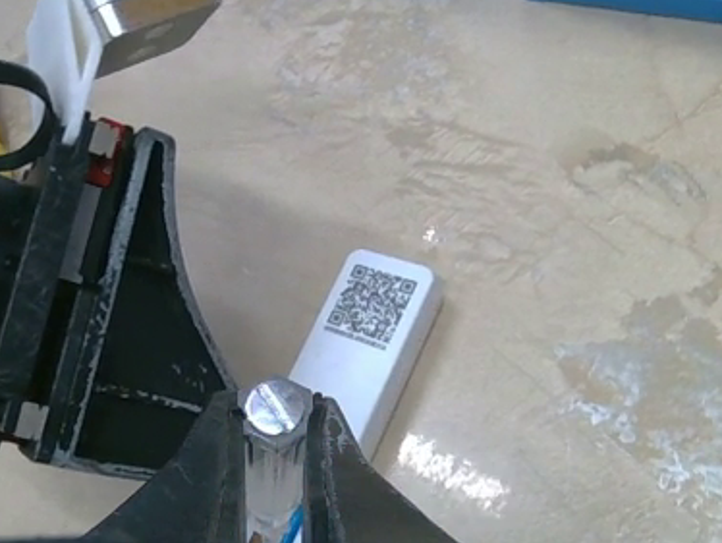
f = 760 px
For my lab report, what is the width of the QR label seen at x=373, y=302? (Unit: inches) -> 1.0 inches.
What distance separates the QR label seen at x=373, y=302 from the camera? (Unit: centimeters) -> 27.2 centimeters.
